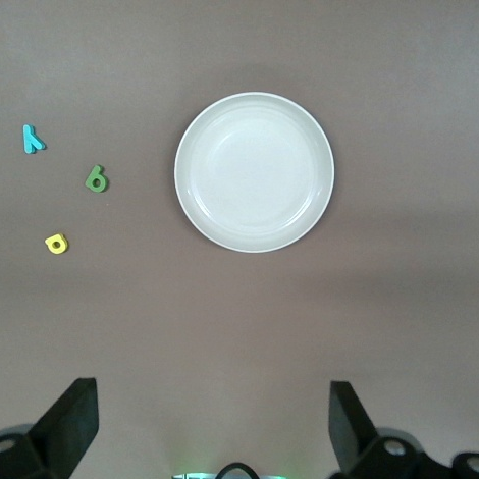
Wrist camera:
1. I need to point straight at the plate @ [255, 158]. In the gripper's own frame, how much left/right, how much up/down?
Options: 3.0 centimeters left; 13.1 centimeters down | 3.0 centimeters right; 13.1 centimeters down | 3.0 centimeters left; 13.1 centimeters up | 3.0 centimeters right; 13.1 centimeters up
3.0 centimeters right; 13.1 centimeters up
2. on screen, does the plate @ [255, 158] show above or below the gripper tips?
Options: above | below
above
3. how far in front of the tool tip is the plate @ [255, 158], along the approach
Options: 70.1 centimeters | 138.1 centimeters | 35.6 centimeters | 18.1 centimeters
35.6 centimeters
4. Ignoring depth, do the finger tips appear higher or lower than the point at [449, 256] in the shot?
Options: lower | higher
lower
